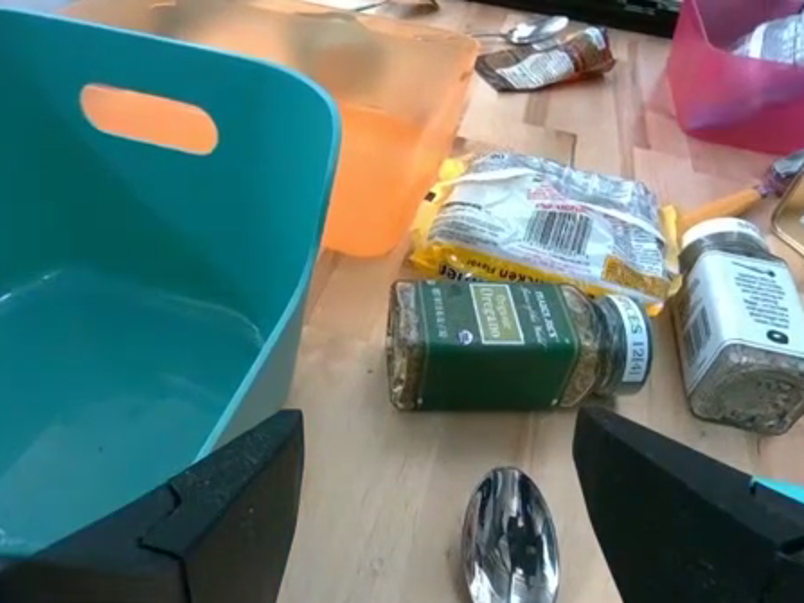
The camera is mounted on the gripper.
Q1. distance the spice jar @ (754, 368) and the spoon @ (511, 560)
A1. 0.133 metres

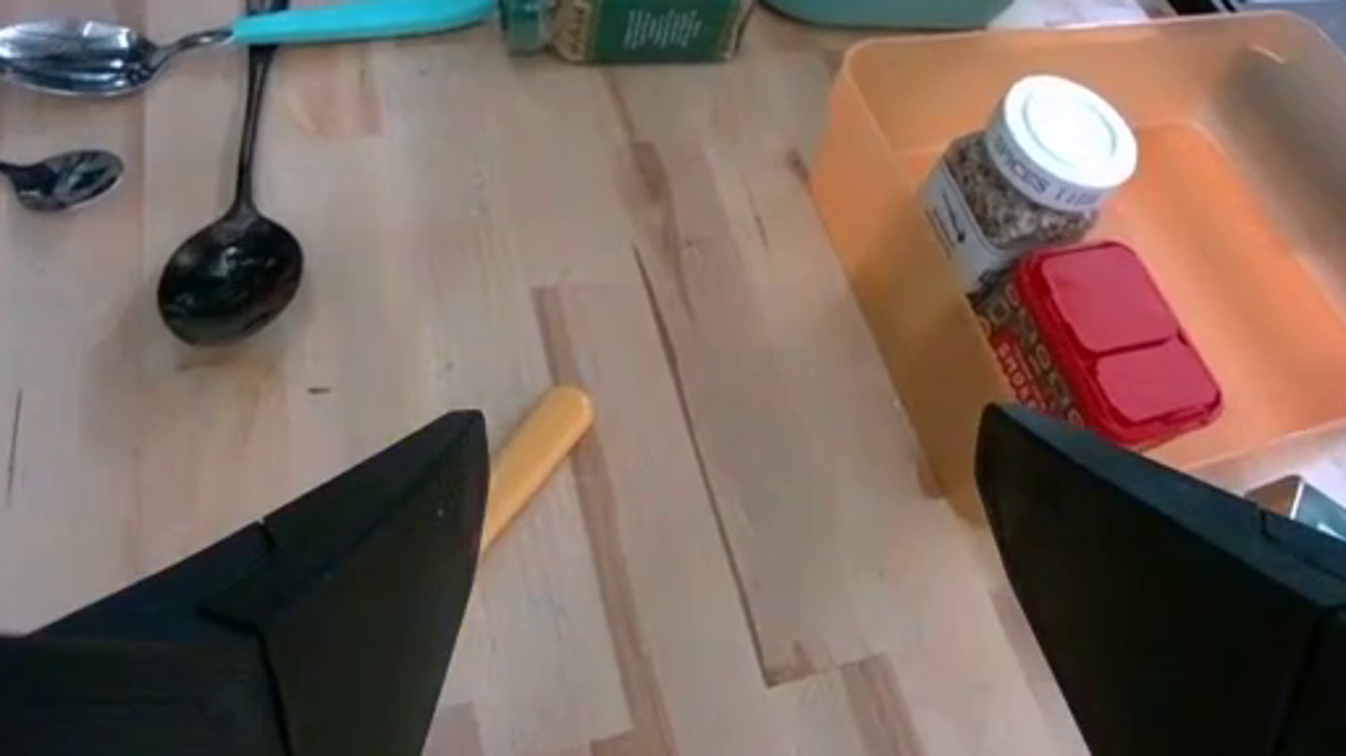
Q2. distance the small spoon @ (232, 276) and the metal spoon @ (66, 56)
A2. 0.128 metres

